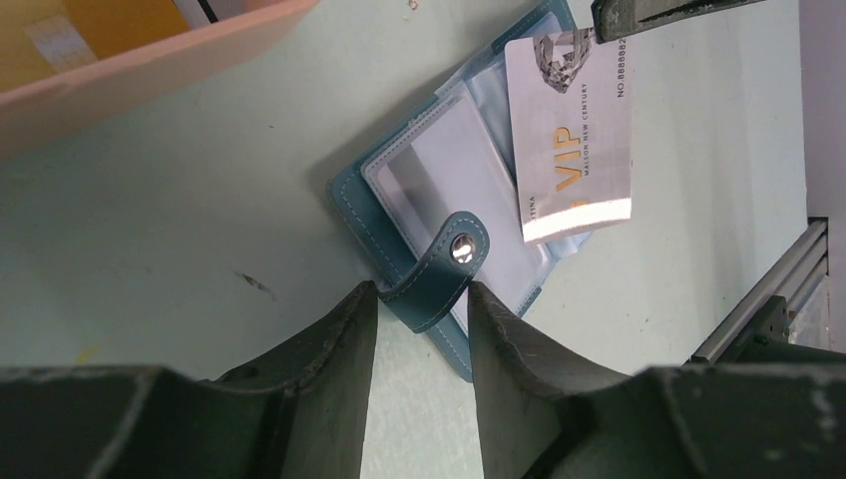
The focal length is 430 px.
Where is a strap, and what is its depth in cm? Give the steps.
Location: (439, 274)
Endpoints: (399, 317), (484, 226)
Apparent size = sqrt((484 - 399)^2 + (317 - 226)^2) = 125 px
True size: about 4.1 cm
Depth = focal length * true size / apparent size = 430 * 4.1 / 125 = 14.1 cm
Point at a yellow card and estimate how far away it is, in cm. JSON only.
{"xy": [90, 25], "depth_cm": 9.6}
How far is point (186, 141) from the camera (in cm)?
11.8
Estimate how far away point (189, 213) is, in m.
0.119
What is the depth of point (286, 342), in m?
0.093
